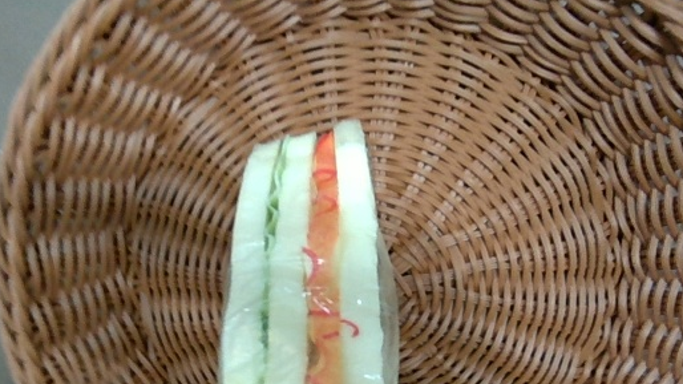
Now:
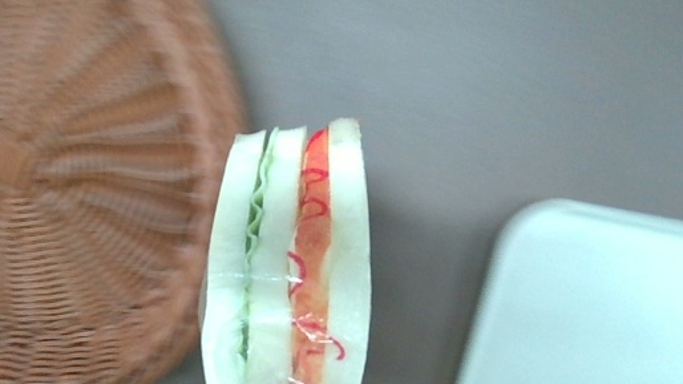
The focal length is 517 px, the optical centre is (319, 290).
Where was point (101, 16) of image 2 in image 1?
[573, 168]
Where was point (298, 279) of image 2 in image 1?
moved
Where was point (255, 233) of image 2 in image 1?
moved
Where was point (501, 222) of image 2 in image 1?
out of view
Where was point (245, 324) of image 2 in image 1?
moved
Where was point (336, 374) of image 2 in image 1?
moved
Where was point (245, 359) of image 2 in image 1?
moved
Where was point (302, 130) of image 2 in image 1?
moved
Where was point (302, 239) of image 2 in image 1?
moved
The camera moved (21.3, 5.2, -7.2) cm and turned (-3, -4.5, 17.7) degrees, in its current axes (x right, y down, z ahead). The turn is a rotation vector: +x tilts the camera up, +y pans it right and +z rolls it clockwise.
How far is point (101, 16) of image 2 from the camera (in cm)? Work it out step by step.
Match in image 1: (573, 168)
Lens distortion: small
Corrected for the turn = (573, 168) rotated by (3, 4.5, -17.7) degrees = (573, 51)
Parallax in x = 573 - 101 = 472 px
Pixels from centre = 573 - 319 = 254 px
Depth = (focal length * move right - pixels from centre * move ahead) / parallax = (517 * 21.3 - 254 * (-7.2)) / 472 = (11012.1 - (-1828.8)) / 472 = 12840.9 / 472 = 27.2 cm
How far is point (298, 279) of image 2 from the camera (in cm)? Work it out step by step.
Match in image 1: it moved, so can't triangulate
Depth: about 14.7 cm
